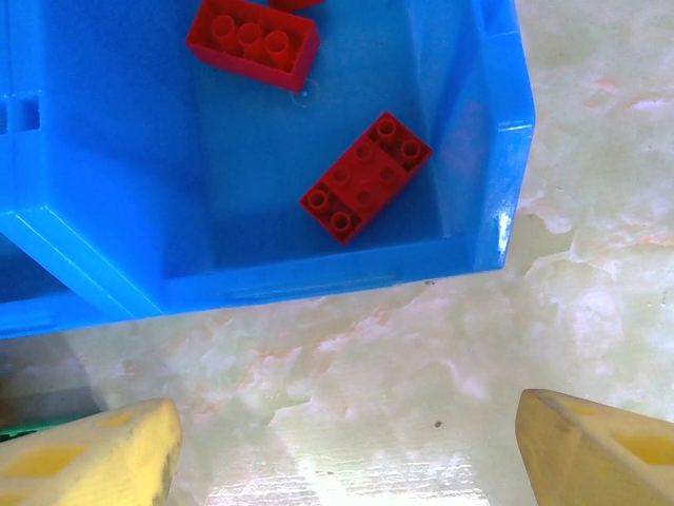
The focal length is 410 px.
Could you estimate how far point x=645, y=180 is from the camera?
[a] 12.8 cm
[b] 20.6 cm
b
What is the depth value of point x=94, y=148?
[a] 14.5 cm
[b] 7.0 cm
a
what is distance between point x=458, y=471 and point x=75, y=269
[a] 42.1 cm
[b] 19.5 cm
b
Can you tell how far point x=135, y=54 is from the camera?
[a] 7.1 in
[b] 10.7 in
a
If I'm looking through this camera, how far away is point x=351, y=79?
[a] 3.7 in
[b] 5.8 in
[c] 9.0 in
c
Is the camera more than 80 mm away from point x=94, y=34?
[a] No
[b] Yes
b
